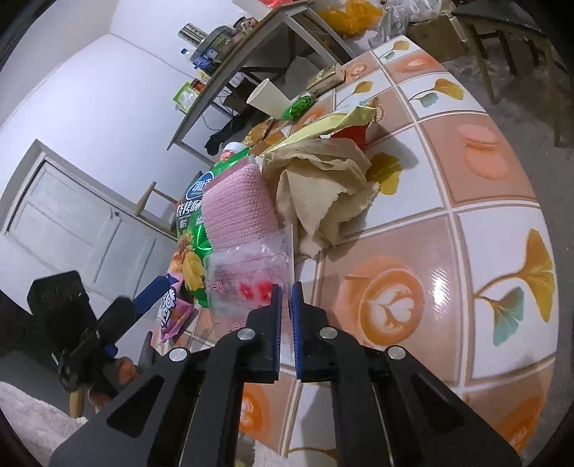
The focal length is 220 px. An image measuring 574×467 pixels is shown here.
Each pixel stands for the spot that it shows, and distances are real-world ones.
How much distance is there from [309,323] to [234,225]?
0.351ft

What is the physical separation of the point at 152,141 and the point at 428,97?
2.229m

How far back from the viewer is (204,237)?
25.2 cm

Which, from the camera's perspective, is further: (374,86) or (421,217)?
(374,86)

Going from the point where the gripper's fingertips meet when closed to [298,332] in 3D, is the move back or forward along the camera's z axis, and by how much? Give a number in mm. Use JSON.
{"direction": "back", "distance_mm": 42}

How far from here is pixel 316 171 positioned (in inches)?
5.72

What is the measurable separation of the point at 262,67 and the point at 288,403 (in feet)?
6.950

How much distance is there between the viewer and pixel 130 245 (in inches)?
64.83

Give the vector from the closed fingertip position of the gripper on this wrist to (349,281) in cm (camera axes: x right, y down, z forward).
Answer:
(4.1, -0.8, 0.9)

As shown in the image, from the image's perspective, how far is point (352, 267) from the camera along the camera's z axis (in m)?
0.141

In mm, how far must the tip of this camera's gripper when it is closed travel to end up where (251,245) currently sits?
52

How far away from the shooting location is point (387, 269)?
0.396ft

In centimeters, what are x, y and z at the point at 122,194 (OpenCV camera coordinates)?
(-138.1, -36.2, 147.9)

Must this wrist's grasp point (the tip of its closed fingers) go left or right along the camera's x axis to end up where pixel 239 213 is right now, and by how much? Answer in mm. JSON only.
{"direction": "left", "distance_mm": 36}

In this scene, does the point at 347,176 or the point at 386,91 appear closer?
the point at 347,176

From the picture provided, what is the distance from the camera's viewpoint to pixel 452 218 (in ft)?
0.332

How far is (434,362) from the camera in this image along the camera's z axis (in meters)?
0.075

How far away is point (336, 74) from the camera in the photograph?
30.1 cm

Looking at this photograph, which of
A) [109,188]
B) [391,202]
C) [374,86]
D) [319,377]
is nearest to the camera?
[319,377]

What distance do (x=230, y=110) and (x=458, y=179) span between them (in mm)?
2071

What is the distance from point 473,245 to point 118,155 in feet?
7.347

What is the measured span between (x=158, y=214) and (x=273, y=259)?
6.076 ft

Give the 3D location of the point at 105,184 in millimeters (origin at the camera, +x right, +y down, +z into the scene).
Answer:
(-1525, -447, 1372)

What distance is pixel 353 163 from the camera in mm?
144

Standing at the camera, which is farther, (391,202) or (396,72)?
(396,72)

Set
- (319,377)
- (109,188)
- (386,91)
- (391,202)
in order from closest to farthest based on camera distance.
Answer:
(319,377) → (391,202) → (386,91) → (109,188)

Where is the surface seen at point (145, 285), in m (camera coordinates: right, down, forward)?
(-1.256, 0.434, 1.670)
